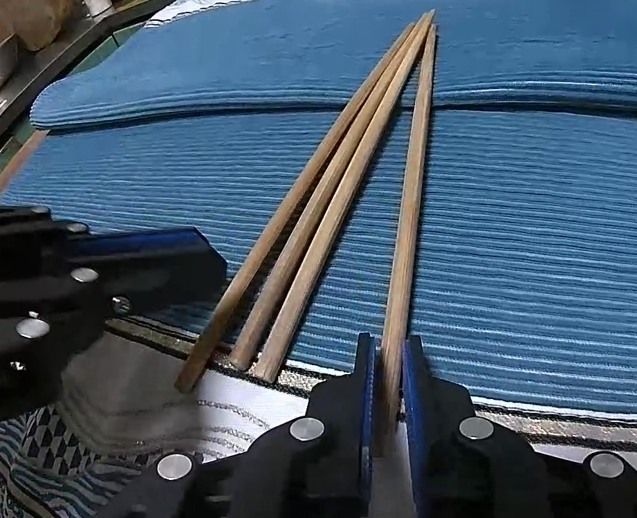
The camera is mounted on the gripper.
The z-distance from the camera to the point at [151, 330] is one hundred seventy-two millimetres.
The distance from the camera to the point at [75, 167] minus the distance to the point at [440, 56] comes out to seventy-two millimetres.
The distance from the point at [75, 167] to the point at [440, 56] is two hundred seventy-three millimetres.
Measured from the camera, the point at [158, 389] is one hundred fifty-four millimetres away.
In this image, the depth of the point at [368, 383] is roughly ninety-six millimetres.
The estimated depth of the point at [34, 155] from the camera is three hundred forty-four millimetres.
